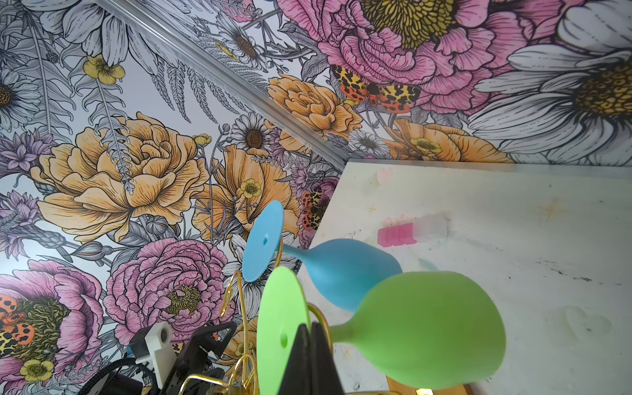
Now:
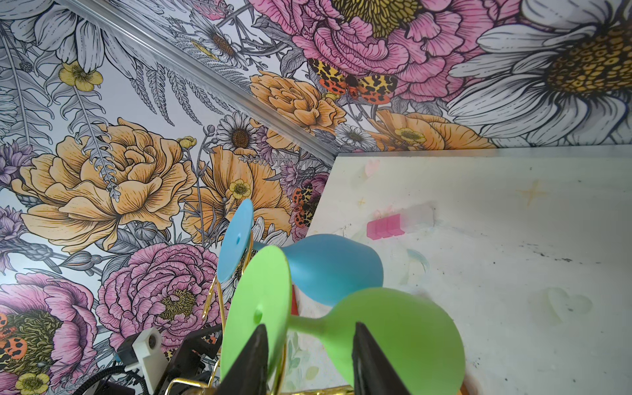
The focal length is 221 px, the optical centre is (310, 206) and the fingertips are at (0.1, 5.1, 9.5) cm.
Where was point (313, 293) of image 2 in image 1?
[335, 298]
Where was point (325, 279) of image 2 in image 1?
[344, 285]
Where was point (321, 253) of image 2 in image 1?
[341, 257]
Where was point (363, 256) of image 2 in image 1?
[382, 262]
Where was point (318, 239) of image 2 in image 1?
[338, 243]
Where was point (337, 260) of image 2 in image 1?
[356, 266]
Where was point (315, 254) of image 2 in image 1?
[335, 257]
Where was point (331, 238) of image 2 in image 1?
[351, 243]
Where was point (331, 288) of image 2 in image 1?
[352, 292]
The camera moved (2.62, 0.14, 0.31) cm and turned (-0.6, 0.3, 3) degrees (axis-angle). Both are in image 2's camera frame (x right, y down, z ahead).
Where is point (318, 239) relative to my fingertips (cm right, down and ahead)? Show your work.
Match in image 1: (338, 243)
Lens distortion: small
Corrected for the turn = (338, 243) rotated by (0.6, -0.3, -3) degrees = (339, 239)
Disparity in x = 339 - 318 = 21 px
Pixels from centre = 339 - 310 = 29 px
Depth = (focal length * move right - pixels from centre * move ahead) / disparity = (221 * 2.62 - 29 * 0.31) / 21 = (579.02 - 8.99) / 21 = 570.03 / 21 = 27.1 cm
Right of the camera: about 1.0 cm
Down from the camera: about 3.8 cm
From the fingertips = (right, down, depth) - fingertips = (1.0, 3.8, 27.1) - (0.1, 5.1, 9.5) = (0.9, -1.3, 17.6) cm
Between the fingers? no
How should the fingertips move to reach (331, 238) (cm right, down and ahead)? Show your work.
Match in image 1: (351, 243)
Lens distortion: small
Corrected for the turn = (351, 243) rotated by (0.6, -0.3, -3) degrees = (352, 238)
Disparity in x = 352 - 331 = 21 px
Pixels from centre = 352 - 310 = 42 px
Depth = (focal length * move right - pixels from centre * move ahead) / disparity = (221 * 2.62 - 42 * 0.31) / 21 = (579.02 - 13.02) / 21 = 566 / 21 = 27.0 cm
Right of the camera: about 2.6 cm
Down from the camera: about 3.7 cm
From the fingertips = (right, down, depth) - fingertips = (2.6, 3.7, 27.0) - (0.1, 5.1, 9.5) = (2.5, -1.4, 17.5) cm
Between the fingers? no
